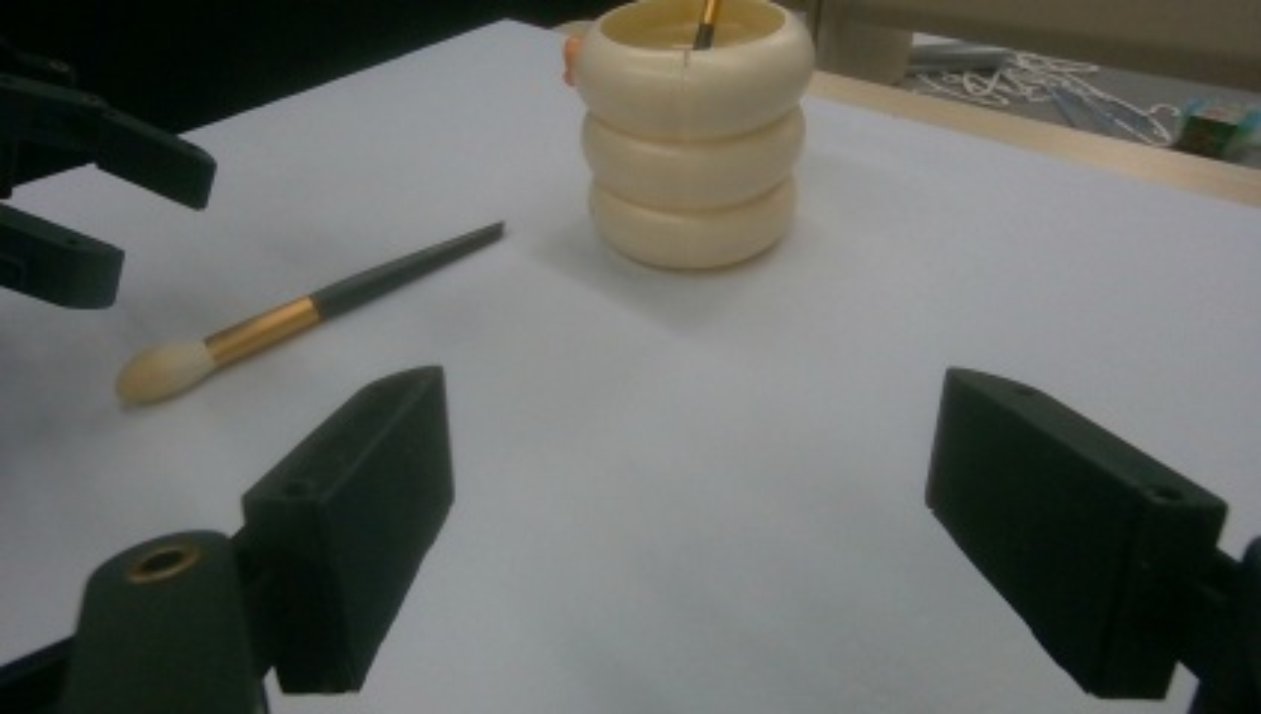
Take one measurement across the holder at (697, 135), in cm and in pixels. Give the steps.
True size ≈ 9.8 cm
Edges: (581, 135), (804, 135)
Size in pixels = 804 − 581 = 223 px
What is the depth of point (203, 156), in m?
0.258
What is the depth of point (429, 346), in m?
0.280
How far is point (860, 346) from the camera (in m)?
0.265
